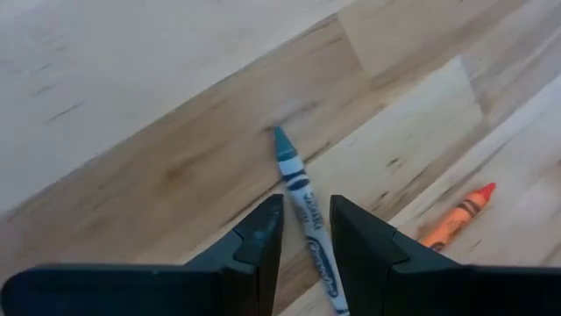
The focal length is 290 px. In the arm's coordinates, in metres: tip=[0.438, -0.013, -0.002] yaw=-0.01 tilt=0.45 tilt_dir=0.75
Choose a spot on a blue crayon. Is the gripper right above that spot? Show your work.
Blue crayon: at (298, 188)
Where the gripper would land: (308, 209)
Offset right in the image ≈ -0.004 m
Offset up in the image ≈ 0.009 m
Image right, in the arm's axes = (cos(yaw), sin(yaw)) = (cos(-0.01), sin(-0.01)) = (1.000, -0.010)
Image up, in the arm's axes = (-sin(yaw), cos(yaw)) = (0.010, 1.000)
Move = offset right × image right + offset up × image up = -0.004 × (1.000, -0.010) + 0.009 × (0.010, 1.000) = (-0.004, 0.009) m
Target = tip + move = (0.438, -0.013) + (-0.004, 0.009) = (0.434, -0.004) m
Length of the move = √((-0.004)² + 0.009²) = 0.010 m
Lined up (within 0.02 m)? 0.010 < 0.02, so yes
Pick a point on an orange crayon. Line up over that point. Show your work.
Orange crayon: at (458, 215)
Where the gripper would land: (308, 209)
Offset right in the image ≈ 0.077 m
Offset up in the image ≈ -0.008 m
Image right, in the arm's axes = (cos(yaw), sin(yaw)) = (cos(-0.01), sin(-0.01)) = (1.000, -0.010)
Image up, in the arm's axes = (-sin(yaw), cos(yaw)) = (0.010, 1.000)
Move = offset right × image right + offset up × image up = 0.077 × (1.000, -0.010) + (-0.008) × (0.010, 1.000) = (0.077, -0.009) m
Target = tip + move = (0.438, -0.013) + (0.077, -0.009) = (0.515, -0.022) m
Length of the move = √(0.077² + (-0.009)²) = 0.078 m
Lined up to begin with (within 0.02 m)? 0.078 ≥ 0.02, so no
